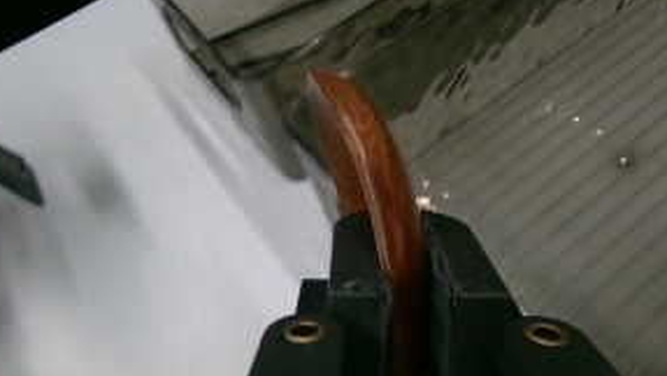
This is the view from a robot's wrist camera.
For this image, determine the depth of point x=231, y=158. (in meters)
0.301 meters

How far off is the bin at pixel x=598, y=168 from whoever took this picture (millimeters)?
239 millimeters

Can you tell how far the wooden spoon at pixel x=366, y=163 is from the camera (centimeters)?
8.6 centimeters

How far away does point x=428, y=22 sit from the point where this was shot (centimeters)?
24.8 centimeters

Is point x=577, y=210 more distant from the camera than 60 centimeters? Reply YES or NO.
NO

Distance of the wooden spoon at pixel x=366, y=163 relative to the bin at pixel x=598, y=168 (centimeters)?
19.5 centimeters

